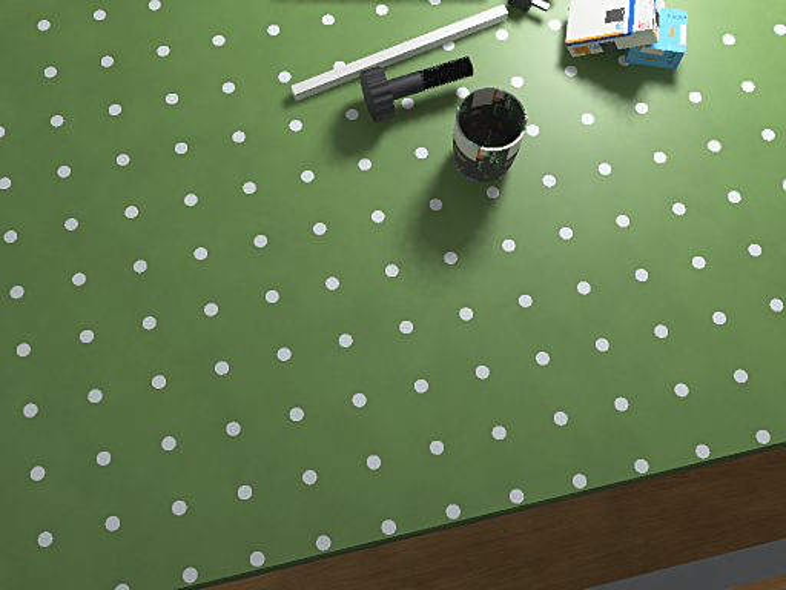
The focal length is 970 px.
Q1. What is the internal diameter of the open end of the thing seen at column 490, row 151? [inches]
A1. 2

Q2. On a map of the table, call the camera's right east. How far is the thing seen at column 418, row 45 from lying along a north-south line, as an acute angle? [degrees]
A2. 62

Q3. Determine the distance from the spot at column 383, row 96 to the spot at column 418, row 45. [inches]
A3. 3

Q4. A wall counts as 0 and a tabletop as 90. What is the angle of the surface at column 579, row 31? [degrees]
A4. 61

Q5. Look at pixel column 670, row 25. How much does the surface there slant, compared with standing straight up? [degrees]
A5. 90

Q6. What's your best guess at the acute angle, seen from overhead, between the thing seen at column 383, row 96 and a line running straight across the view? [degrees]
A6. 20

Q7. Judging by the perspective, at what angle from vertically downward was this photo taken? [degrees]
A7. 20

